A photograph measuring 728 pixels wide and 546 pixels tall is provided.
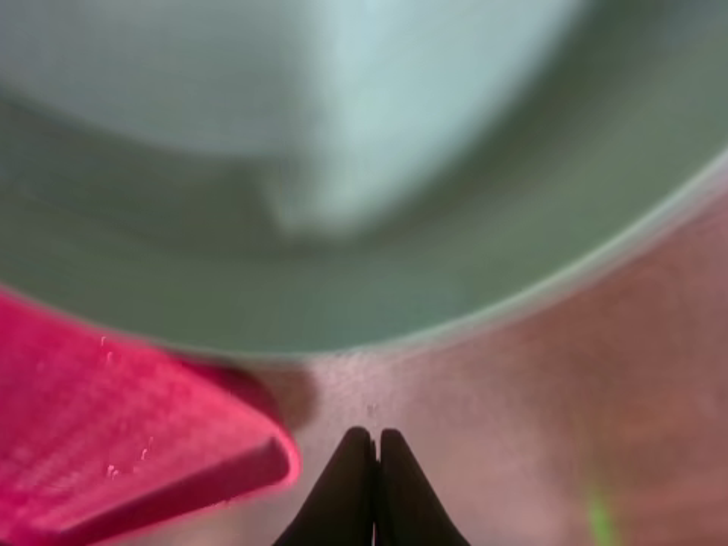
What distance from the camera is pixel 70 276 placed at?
137 millimetres

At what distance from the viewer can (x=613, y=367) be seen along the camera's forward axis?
15.0cm

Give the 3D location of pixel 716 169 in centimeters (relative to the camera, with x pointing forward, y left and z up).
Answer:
(10.1, -7.4, 2.2)

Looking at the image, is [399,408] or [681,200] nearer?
[681,200]

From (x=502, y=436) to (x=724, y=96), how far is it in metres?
0.137

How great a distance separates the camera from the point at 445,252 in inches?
5.07

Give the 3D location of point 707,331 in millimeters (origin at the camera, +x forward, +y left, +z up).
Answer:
(132, -94, -16)

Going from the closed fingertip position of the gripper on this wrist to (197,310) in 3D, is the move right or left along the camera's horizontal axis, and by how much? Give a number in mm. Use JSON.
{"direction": "left", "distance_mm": 49}

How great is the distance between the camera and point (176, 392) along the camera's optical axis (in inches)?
8.36

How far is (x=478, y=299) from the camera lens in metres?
0.130

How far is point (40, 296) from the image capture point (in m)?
0.136

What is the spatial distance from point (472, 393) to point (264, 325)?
0.259 ft

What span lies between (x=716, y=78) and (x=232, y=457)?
0.243m

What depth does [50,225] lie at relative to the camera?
0.136 metres

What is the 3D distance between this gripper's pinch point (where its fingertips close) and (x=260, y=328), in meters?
0.060

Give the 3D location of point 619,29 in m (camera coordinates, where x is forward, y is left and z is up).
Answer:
(0.090, -0.047, 0.045)

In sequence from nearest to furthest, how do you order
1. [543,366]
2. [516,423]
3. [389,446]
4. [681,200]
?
[389,446], [681,200], [543,366], [516,423]

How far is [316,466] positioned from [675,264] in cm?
18.3

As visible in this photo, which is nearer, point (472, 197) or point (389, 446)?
point (389, 446)

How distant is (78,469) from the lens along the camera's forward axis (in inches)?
12.15

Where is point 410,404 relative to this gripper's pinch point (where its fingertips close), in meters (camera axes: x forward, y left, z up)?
(0.092, -0.016, -0.015)

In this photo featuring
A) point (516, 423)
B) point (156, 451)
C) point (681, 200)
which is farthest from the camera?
point (156, 451)

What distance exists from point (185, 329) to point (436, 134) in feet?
0.292

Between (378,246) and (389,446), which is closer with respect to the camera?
(389,446)

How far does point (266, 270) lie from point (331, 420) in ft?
0.305

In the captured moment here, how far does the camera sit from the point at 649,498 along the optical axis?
0.198 meters

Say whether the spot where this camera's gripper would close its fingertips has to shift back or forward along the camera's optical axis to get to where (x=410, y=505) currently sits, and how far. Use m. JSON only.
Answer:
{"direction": "back", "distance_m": 0.031}
